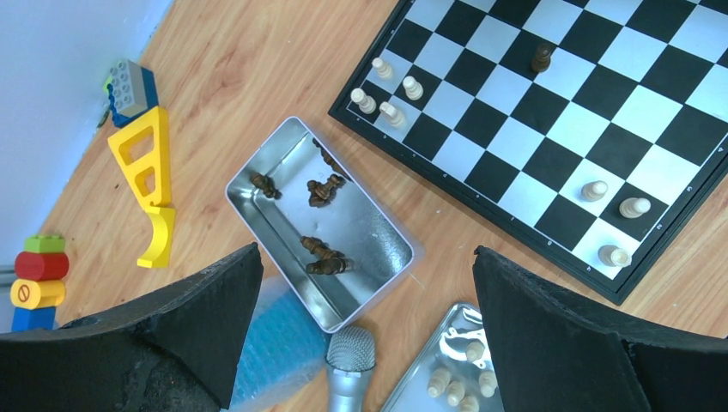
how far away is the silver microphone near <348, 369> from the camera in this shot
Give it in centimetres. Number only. 33.5
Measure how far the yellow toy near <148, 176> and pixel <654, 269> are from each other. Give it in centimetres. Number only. 56.8
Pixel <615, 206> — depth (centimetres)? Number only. 29.6
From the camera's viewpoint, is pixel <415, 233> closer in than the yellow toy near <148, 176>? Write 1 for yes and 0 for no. 1
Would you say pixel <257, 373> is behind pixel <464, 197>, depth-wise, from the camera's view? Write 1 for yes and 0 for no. 0
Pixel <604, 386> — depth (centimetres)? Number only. 6.8
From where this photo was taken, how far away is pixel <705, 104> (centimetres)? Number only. 28.2
